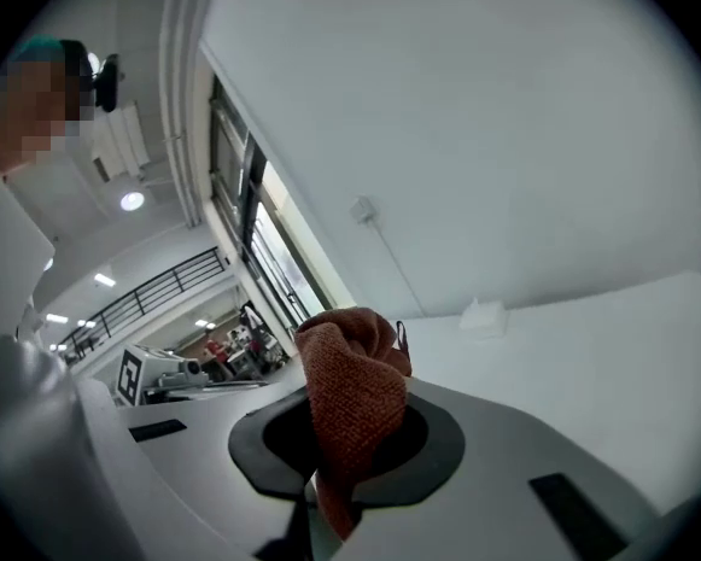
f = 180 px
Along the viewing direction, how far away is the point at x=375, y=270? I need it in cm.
Its depth is about 82.1 cm.
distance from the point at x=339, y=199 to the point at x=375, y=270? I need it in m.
Roughly 0.357 m in a straight line.
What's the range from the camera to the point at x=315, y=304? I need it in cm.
Looks like 216.0 cm.
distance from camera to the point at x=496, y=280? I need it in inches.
The camera is 18.3 in from the point at x=496, y=280.
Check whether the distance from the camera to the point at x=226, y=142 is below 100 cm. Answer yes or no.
No
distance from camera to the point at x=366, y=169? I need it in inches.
About 24.2 in from the camera.
